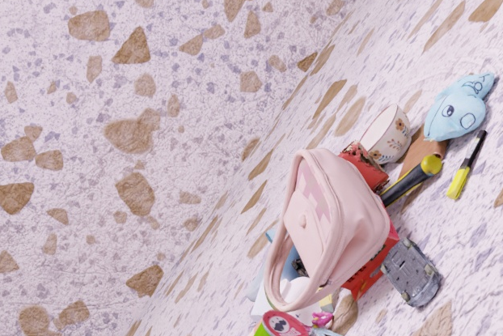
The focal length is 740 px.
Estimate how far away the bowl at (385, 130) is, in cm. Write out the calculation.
Opposite edges: (369, 154), (408, 118)
Actual size: about 9.3 cm
Apparent size = sqrt((408 - 369)^2 + (154 - 118)^2) = 53 px
Depth = focal length * actual size / apparent size = 740 * 9.3 / 53 = 129.8 cm
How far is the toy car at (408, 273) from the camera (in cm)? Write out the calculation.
Opposite edges: (389, 251), (432, 299)
Actual size: about 8.0 cm
Apparent size = sqrt((432 - 389)^2 + (299 - 251)^2) = 64 px
Depth = focal length * actual size / apparent size = 740 * 8.0 / 64 = 92.5 cm
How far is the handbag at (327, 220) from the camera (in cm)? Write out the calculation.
Opposite edges: (311, 149), (311, 306)
Actual size: about 22.5 cm
Apparent size = 306 - 149 = 157 px
Depth = focal length * actual size / apparent size = 740 * 22.5 / 157 = 106.1 cm
